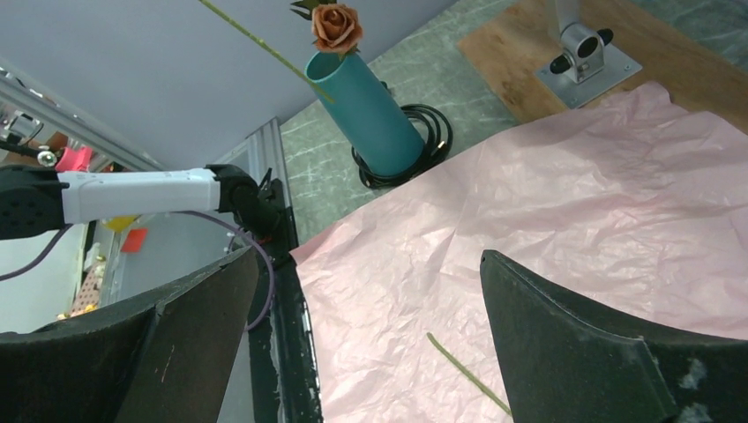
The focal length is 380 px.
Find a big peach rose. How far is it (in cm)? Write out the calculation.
Position in the image: (336, 26)
Edges: (312, 28), (361, 28)
Size in pixels = 361 - 312 = 49 px
Actual size ≈ 4.8 cm
Distance from the camera = focal length × actual size / size in pixels = 380 × 4.8 / 49 = 37.2 cm
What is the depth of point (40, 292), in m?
2.42
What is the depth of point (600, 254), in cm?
41.0
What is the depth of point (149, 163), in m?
0.89
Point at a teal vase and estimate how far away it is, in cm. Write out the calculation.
Position in the image: (375, 125)
Edges: (339, 127), (388, 92)
Size in pixels = √((388 - 339)² + (127 - 92)²) = 60 px
Actual size ≈ 8.3 cm
Distance from the camera = focal length × actual size / size in pixels = 380 × 8.3 / 60 = 52.6 cm
